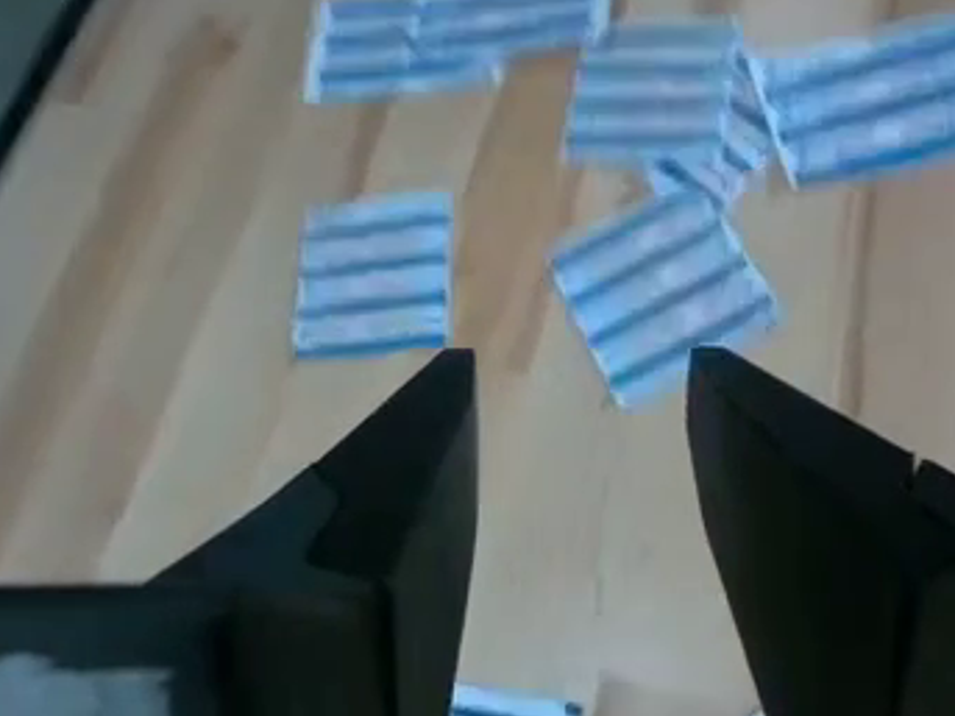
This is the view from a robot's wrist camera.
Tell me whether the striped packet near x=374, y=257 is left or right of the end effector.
Confirmed: left.
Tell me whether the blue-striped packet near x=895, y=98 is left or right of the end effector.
Confirmed: right.
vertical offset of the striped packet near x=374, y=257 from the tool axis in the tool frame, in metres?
Move the gripper 0.070 m down.
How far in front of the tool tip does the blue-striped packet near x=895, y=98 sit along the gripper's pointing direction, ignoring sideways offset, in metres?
Estimated 0.215 m.
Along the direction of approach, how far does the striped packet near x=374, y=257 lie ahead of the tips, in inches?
Looks like 8.8 in.
